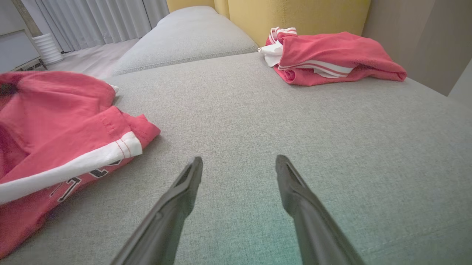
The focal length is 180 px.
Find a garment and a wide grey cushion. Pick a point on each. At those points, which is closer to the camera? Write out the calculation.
Garment: pixel (320, 59), depth ≈ 25.2 cm
Wide grey cushion: pixel (371, 134), depth ≈ 19.8 cm
Depths: 19.8 < 25.2
Answer: wide grey cushion
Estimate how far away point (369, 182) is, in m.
0.16
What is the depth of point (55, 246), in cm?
14.5
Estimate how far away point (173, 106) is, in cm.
25.6
